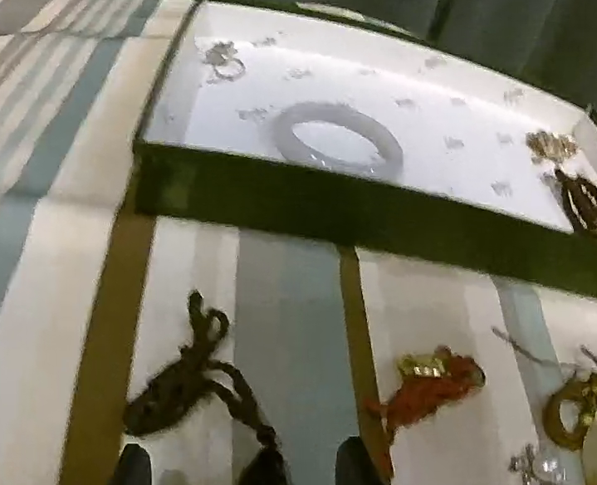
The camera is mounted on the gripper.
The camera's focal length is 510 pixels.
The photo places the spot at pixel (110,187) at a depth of 8 inches.
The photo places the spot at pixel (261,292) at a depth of 7 inches.
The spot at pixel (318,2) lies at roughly 27 inches from the camera.
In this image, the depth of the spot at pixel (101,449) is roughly 5 inches.
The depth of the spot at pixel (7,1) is 15 inches.
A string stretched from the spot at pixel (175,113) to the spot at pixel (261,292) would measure 4 inches.
